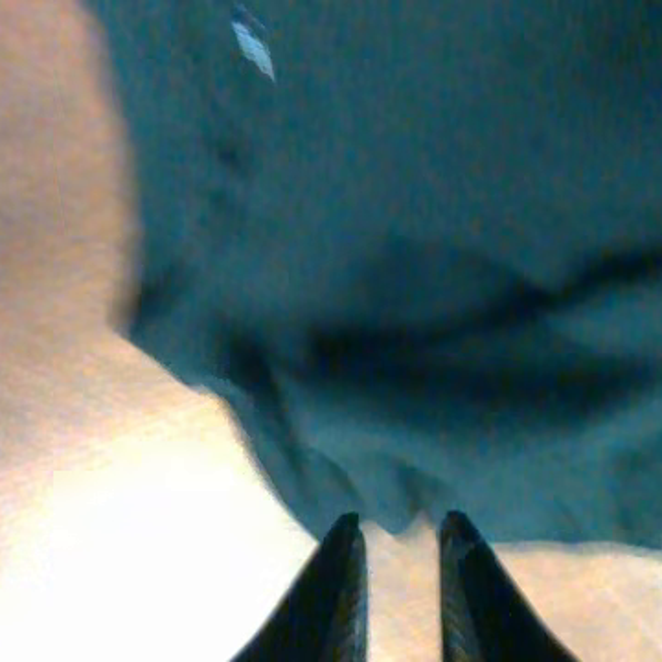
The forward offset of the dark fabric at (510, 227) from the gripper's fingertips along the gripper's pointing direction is 4.0 inches.
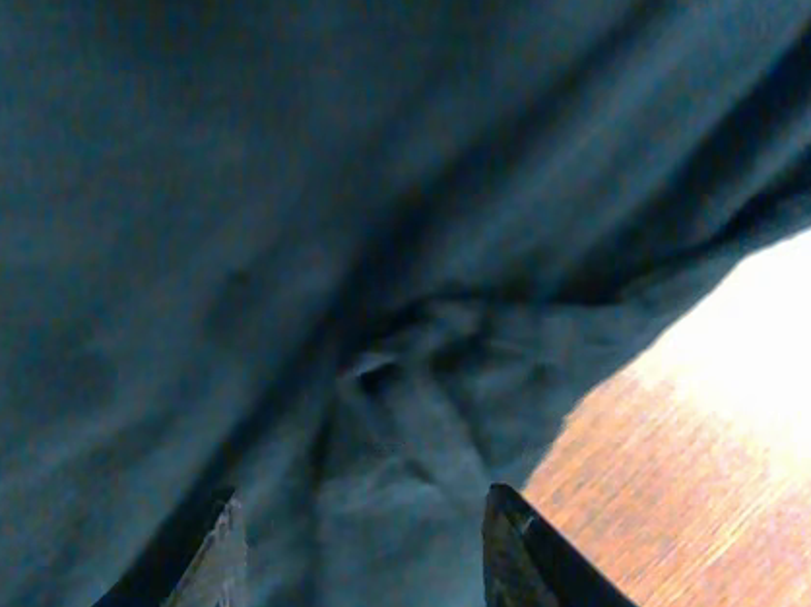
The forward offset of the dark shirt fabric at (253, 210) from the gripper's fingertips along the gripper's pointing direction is 2.8 inches.
